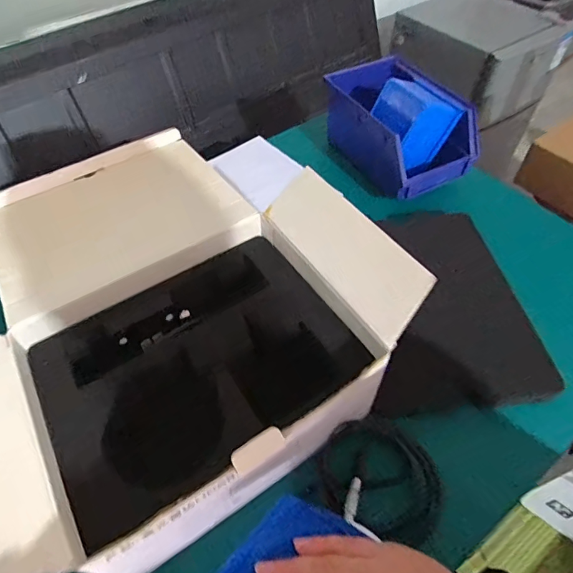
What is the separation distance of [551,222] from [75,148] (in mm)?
845

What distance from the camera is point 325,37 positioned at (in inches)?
40.53

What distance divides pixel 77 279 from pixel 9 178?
0.500 meters

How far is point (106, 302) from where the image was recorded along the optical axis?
0.422 m

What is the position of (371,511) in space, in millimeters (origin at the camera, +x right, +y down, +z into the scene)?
(77, 204, 418)

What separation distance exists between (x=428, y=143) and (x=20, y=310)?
562 mm

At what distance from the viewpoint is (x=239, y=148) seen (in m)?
0.732

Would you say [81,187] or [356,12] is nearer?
[81,187]

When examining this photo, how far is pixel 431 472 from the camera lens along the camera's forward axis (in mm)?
445

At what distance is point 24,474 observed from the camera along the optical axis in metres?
0.302

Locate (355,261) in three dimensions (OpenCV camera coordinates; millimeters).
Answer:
(65, -25, 418)

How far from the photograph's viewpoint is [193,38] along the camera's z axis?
2.862ft

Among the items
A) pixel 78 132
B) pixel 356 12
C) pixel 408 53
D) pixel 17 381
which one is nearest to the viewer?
pixel 17 381

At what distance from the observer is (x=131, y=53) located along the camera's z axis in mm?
823

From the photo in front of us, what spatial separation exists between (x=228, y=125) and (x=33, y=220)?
1.972ft

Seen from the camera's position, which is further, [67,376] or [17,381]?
[67,376]

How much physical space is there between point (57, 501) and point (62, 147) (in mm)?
702

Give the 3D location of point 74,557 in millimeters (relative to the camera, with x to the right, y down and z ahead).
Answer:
(-136, 172, 286)

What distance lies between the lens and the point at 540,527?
106.1 centimetres

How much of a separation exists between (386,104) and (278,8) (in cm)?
51.6

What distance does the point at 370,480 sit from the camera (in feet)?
1.400

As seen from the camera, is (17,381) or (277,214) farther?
(277,214)

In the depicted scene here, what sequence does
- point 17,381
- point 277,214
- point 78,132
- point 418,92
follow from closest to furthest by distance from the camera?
point 17,381
point 277,214
point 418,92
point 78,132
